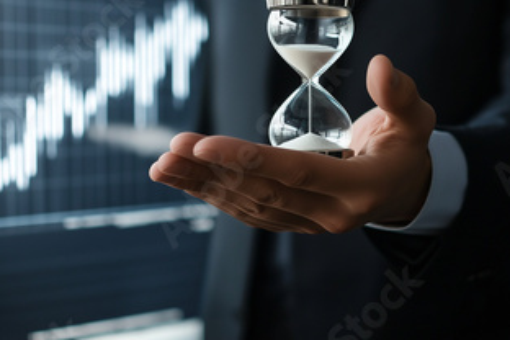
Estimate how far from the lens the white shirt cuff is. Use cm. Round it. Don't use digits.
seventy-five centimetres
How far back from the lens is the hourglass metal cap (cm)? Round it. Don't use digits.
seventy-two centimetres
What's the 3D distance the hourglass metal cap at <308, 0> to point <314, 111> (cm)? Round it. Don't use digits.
seven centimetres
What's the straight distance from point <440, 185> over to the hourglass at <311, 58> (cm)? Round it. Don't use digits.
twelve centimetres
